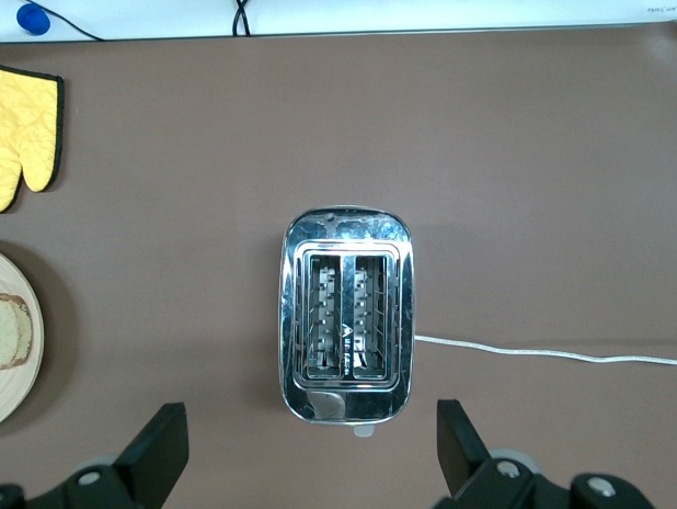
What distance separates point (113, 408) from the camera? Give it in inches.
It's 25.5 in away.
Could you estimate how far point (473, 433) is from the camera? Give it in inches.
4.8 in or so.
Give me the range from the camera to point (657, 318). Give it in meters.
0.672 m.
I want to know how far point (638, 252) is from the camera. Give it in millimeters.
The depth is 676 mm.
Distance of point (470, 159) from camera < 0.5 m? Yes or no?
no
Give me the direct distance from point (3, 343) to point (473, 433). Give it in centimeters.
73.1 cm
